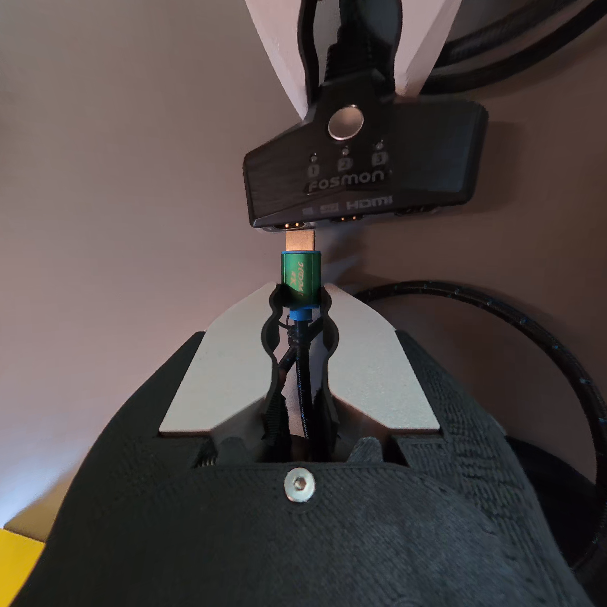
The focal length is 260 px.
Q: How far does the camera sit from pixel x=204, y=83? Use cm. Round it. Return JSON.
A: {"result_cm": 18}
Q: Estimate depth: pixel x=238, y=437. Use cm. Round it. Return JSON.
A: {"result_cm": 7}
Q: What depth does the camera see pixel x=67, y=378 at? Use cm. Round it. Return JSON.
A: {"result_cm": 21}
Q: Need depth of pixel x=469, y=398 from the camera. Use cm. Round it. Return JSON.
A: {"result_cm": 7}
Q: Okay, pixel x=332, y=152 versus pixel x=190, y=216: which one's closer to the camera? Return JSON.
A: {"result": "pixel x=332, y=152"}
